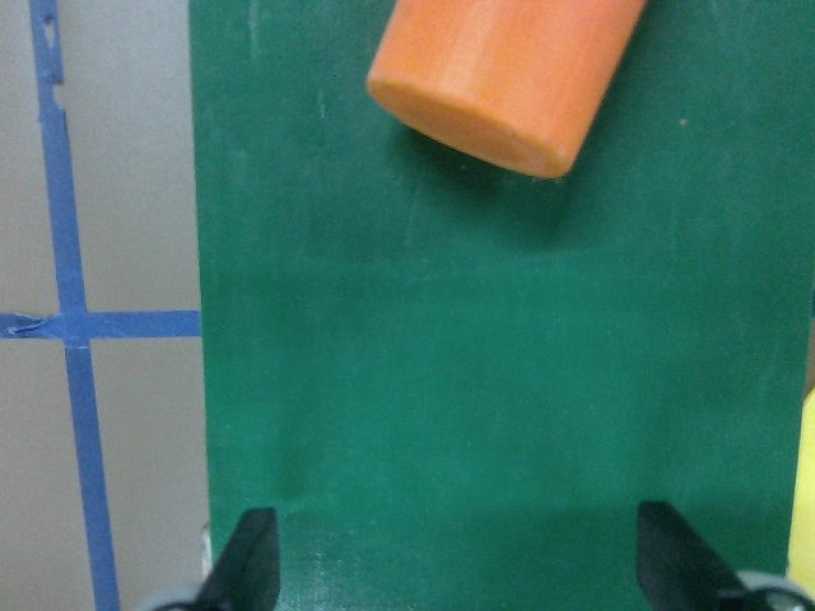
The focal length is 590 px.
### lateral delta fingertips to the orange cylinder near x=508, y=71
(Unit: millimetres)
Right by 7 mm.

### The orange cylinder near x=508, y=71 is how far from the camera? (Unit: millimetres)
114 mm.

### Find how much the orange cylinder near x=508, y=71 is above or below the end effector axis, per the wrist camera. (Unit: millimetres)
Up by 107 mm.

